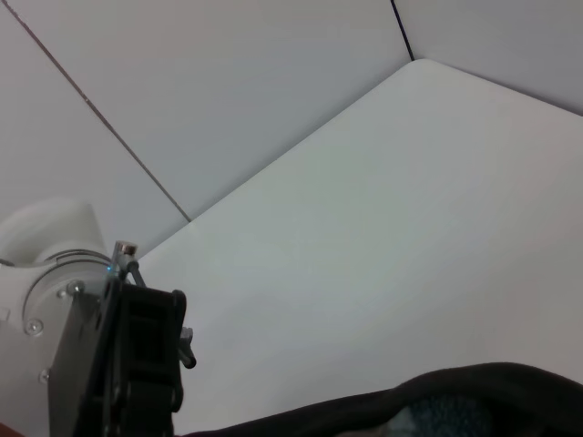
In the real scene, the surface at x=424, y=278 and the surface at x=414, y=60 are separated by 40.1 centimetres, point to point.
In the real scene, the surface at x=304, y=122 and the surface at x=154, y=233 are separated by 26.3 centimetres, point to point.
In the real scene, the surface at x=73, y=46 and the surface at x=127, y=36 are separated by 6.0 centimetres, point to point.
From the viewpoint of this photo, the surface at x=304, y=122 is 78.8 centimetres away.
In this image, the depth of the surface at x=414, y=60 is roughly 80.3 centimetres.
